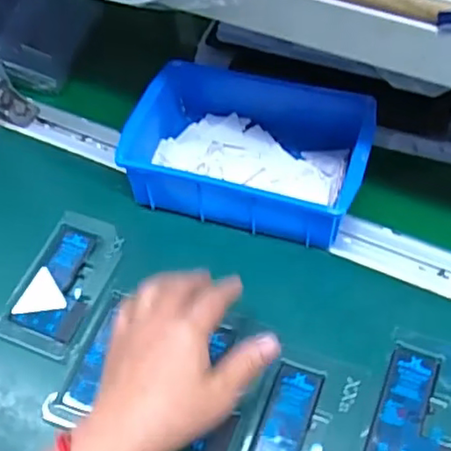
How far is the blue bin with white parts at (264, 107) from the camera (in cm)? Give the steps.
Opposite edges: (125, 122), (363, 178)
True span ≈ 21.9 cm
Span in pixels = √((363 − 125)² + (178 − 122)²) = 244 px
Focal length ≈ 620 px
Depth = focal length × true span / span in pixels = 620 × 21.9 / 244 = 55.6 cm
